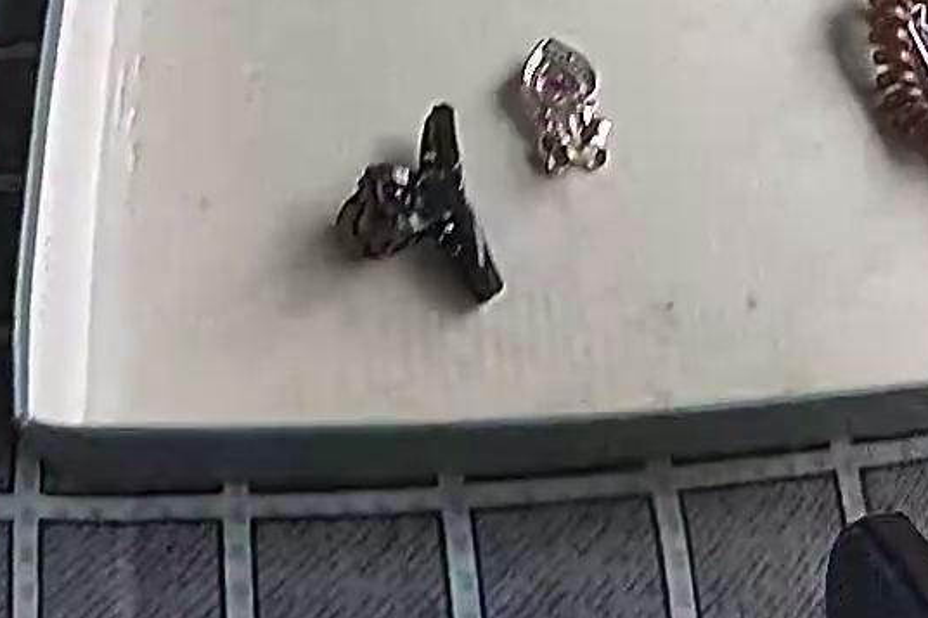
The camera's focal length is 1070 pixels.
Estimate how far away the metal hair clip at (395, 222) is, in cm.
23.4
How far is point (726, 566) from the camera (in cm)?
20.0
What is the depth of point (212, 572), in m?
0.197
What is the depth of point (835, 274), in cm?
23.1
